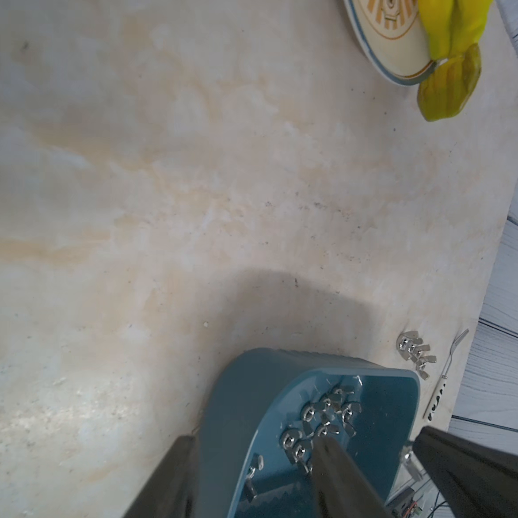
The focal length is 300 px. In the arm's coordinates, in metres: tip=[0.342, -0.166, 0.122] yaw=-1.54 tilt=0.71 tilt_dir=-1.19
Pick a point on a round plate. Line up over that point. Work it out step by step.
Round plate: pixel (383, 16)
Spot straight below the gripper: (130, 327)
Gap right in the picture ≈ 0.216 m
Gap up in the picture ≈ 0.203 m
Picture right, in the arm's axes = (cos(yaw), sin(yaw)) = (cos(-1.54), sin(-1.54)) = (0.031, -1.000)
Picture up, in the arm's axes = (-sin(yaw), cos(yaw)) = (1.000, 0.031)
Move = gap right · picture right + gap up · picture up = 0.216 · (0.031, -1.000) + 0.203 · (1.000, 0.031) = (0.210, -0.210) m
Target = tip + move = (0.342, -0.166) + (0.210, -0.210) = (0.552, -0.376) m
Length of the move = √(0.210² + (-0.210)²) = 0.297 m
Lined up before the move (within 0.02 m)? 0.297 ≥ 0.02, so no
